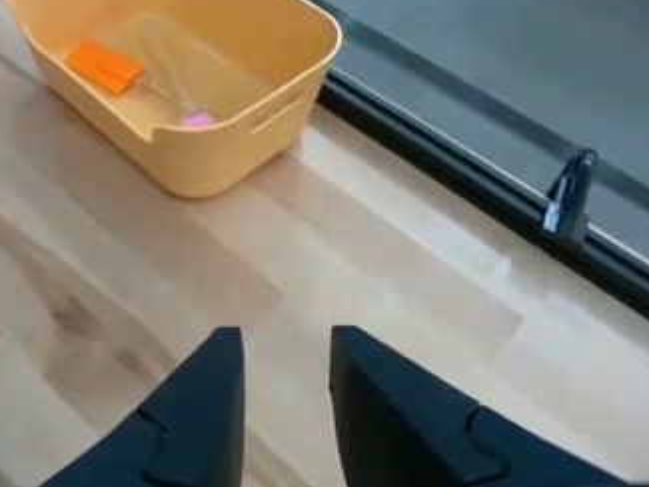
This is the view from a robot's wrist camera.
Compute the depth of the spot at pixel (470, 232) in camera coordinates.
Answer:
43.5 centimeters
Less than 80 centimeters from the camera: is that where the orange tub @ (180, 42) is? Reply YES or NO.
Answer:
YES
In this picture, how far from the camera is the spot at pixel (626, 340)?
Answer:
40.5 centimeters
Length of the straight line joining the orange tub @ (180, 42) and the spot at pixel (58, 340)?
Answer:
26.0 centimeters
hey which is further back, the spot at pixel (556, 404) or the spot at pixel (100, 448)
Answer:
the spot at pixel (556, 404)
